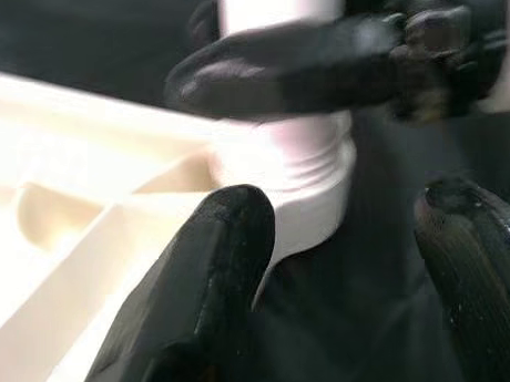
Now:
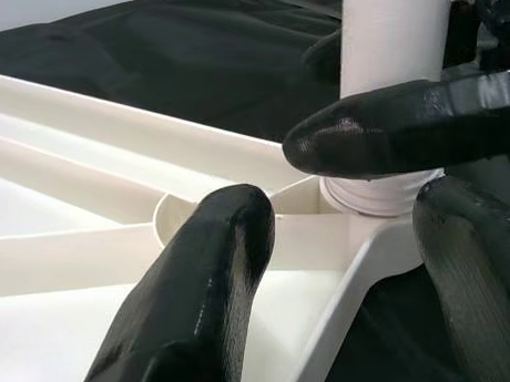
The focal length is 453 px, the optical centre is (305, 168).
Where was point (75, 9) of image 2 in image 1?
out of view
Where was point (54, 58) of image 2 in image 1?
out of view
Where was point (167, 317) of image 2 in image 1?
on the gripper
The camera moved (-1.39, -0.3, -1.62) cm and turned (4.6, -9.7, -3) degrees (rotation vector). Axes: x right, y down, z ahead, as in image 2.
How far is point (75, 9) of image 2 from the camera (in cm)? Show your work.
Same point in image 1: out of view, so can't triangulate
Estimated depth ≈ 48.8 cm
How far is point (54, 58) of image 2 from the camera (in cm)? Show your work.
Same point in image 1: out of view, so can't triangulate
Estimated depth ≈ 40.4 cm
